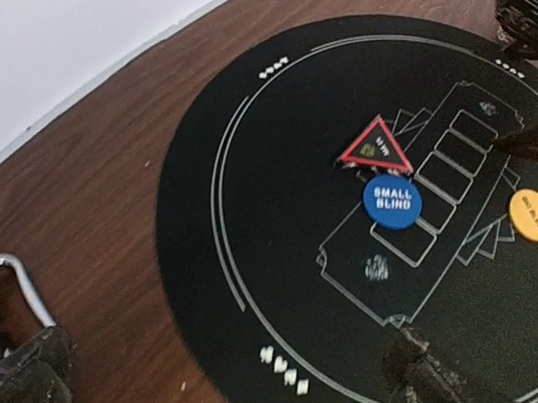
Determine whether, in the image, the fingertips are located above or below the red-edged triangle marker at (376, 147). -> The fingertips appear below the red-edged triangle marker at (376, 147) in the image.
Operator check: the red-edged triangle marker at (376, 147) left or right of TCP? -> Pretty sure it's right.
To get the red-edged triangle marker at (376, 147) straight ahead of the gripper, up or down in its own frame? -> Move down.
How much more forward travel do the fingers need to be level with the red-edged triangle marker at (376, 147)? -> 8.6 in forward.
